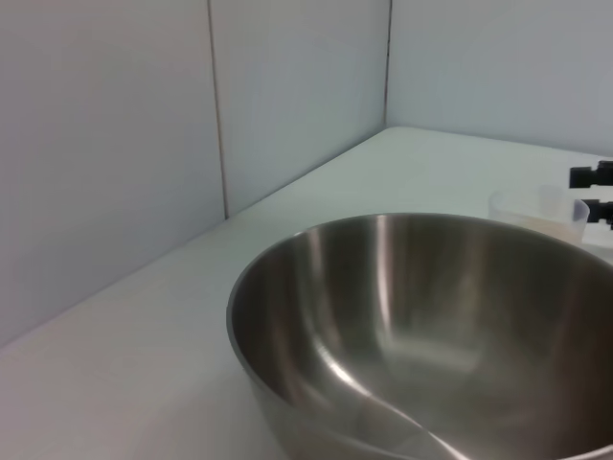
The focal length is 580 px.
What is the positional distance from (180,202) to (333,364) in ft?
0.770

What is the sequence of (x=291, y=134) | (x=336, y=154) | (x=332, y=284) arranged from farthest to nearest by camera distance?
(x=336, y=154)
(x=291, y=134)
(x=332, y=284)

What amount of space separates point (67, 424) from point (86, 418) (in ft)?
0.036

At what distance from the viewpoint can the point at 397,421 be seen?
0.350 metres

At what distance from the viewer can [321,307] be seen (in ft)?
1.278

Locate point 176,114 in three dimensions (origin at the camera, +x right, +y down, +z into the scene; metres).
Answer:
(-0.107, -0.103, 0.510)

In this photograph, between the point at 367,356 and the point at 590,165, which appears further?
the point at 590,165

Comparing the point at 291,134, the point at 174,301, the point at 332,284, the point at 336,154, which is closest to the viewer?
the point at 332,284

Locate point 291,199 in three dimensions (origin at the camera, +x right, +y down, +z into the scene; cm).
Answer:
(-0.9, -3.7, 65.0)

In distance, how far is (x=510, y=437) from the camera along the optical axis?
13.18 inches

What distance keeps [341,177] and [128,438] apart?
0.435 m

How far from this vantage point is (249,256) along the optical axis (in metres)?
0.538

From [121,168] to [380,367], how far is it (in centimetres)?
25.7

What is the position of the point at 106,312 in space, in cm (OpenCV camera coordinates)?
(-15.1, 6.3, 46.0)

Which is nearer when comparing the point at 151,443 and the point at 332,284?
the point at 151,443

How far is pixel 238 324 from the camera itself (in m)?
0.303

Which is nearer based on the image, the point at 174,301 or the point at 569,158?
the point at 174,301

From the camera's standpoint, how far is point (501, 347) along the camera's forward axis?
0.385 meters

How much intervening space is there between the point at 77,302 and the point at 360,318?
0.230 meters

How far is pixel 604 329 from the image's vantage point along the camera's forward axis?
1.086 feet

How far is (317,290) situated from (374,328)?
0.177 ft

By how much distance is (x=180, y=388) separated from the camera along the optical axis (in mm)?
382

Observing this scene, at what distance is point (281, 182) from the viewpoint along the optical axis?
2.233ft
